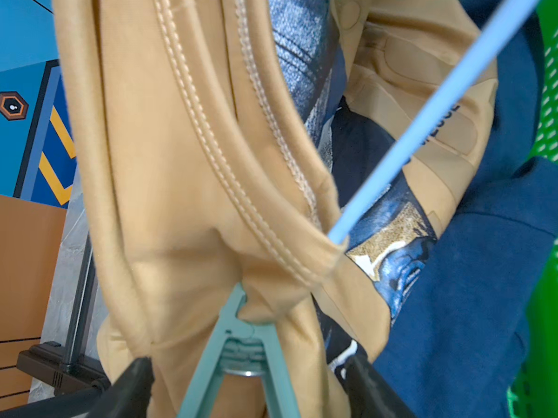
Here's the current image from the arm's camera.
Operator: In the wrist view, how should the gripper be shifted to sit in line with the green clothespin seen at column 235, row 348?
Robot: Go 0.5 centimeters left and 0.9 centimeters up.
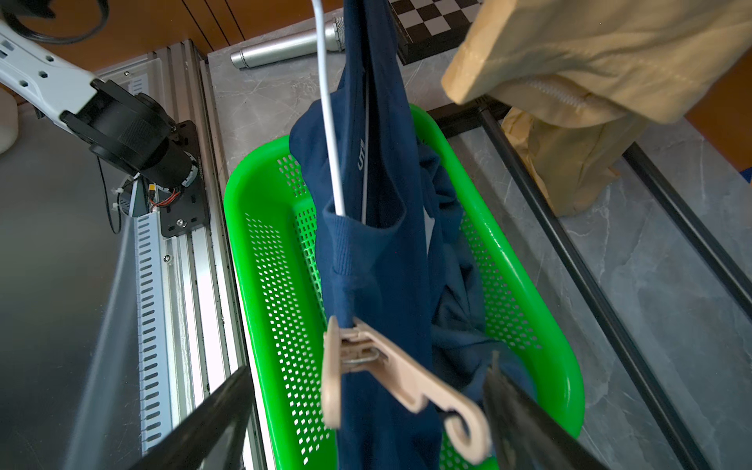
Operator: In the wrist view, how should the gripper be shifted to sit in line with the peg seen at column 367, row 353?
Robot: Go 0.1 centimeters left and 0.2 centimeters up.
